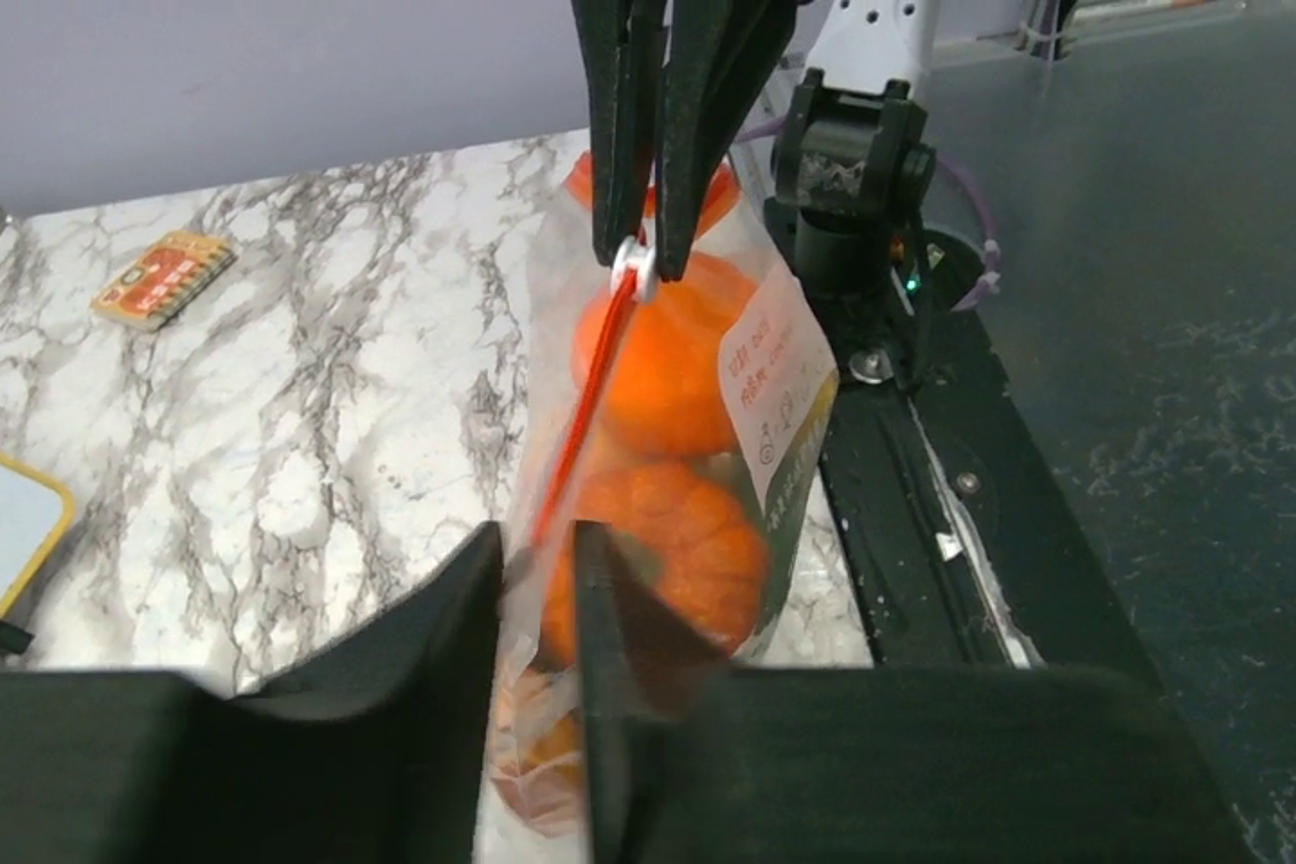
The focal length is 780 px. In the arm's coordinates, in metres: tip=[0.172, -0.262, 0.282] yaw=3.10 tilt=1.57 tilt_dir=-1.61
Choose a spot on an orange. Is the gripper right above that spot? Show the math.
Orange: at (666, 378)
Spot straight below the gripper: (648, 854)
Gap right in the image ≈ 0.028 m
Gap up in the image ≈ 0.061 m
Image right, in the arm's axes = (cos(yaw), sin(yaw)) = (cos(3.10), sin(3.10)) = (-0.999, 0.042)
Image up, in the arm's axes = (-sin(yaw), cos(yaw)) = (-0.042, -0.999)
Move = gap right * image right + gap up * image up = 0.028 * (-0.999, 0.042) + 0.061 * (-0.042, -0.999) = (-0.031, -0.060) m
Goal = tip + move = (0.172, -0.262) + (-0.031, -0.060) = (0.141, -0.322) m
Distance to move = sqrt((-0.031)^2 + (-0.060)^2) = 0.068 m
Lined up (within 0.02 m)? 0.068 >= 0.02, so no
